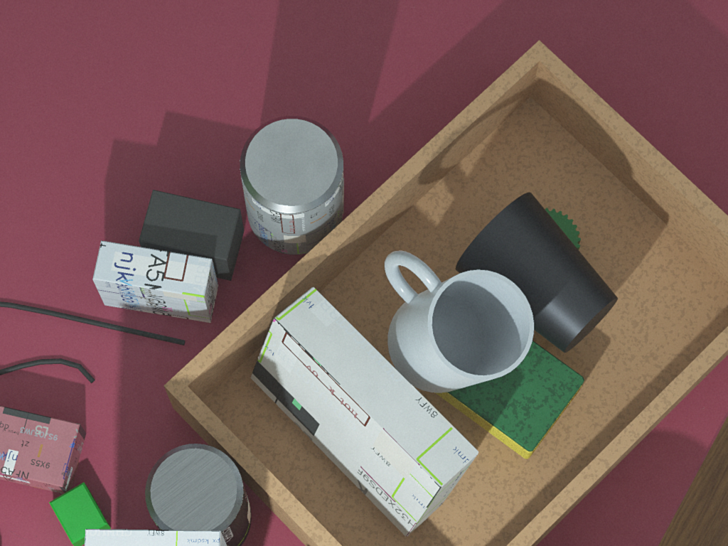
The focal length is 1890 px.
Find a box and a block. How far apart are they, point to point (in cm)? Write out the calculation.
Box: pixel (361, 411), depth: about 130.4 cm
Block: pixel (194, 229), depth: about 139.0 cm
Gap across the image: about 17.7 cm
Depth gap = 139.0 - 130.4 = 8.6 cm
Distance = sqrt(gap across the image^2 + depth gap^2) = sqrt(17.7^2 + 8.6^2) = 19.7 cm
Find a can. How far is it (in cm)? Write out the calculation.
Pixel: (198, 493)
Edge pixels: (147, 478), (248, 502)
Span in pixels = sqrt((248 - 147)^2 + (502 - 478)^2) = 104 px
Real span: about 7.0 cm
Depth = focal length * real span / span in pixels = 1890 * 7.0 / 104 = 127.2 cm
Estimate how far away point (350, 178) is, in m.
1.46
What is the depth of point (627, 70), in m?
1.49
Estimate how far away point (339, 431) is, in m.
1.35
